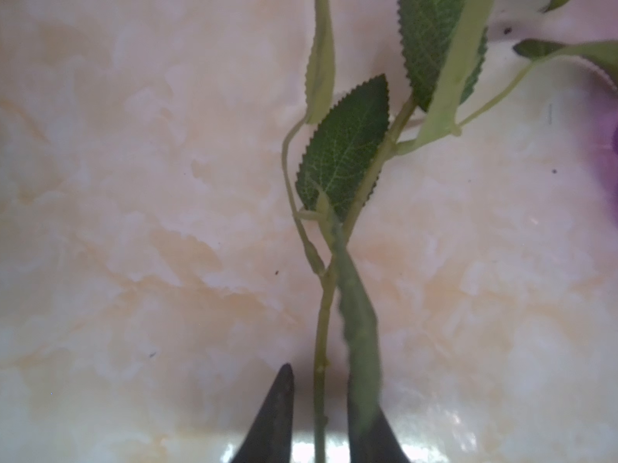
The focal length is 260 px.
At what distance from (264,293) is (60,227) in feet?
0.267

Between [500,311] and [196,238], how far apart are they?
11.7cm

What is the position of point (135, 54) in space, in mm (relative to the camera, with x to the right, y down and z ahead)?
(-66, -64, 102)

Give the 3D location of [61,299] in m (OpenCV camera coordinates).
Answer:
(-0.094, 0.024, 0.102)

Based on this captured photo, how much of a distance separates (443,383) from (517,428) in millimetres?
31

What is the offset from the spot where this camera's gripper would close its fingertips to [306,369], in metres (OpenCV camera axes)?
(-0.004, -0.003, 0.003)

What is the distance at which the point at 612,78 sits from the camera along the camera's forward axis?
89 millimetres

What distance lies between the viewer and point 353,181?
0.087 metres

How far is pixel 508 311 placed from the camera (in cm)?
9.3

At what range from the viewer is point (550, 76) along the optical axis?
9.3 cm

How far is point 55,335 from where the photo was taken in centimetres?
10.2

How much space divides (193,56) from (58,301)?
0.101m

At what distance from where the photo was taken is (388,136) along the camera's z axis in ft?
0.289

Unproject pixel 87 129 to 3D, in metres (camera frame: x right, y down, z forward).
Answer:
(-0.085, -0.037, 0.103)

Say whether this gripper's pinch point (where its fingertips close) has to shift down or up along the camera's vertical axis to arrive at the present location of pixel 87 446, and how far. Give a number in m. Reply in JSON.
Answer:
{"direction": "down", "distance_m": 0.025}

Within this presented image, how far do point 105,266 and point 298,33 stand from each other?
0.363ft

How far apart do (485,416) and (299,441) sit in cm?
7.0

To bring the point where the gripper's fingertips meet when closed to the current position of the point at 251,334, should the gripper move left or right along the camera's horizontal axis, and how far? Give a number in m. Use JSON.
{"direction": "left", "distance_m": 0.024}

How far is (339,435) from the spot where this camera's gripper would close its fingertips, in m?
0.022

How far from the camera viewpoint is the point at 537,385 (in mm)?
93

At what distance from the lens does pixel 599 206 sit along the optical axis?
3.62 inches

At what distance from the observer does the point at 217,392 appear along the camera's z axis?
0.099 metres
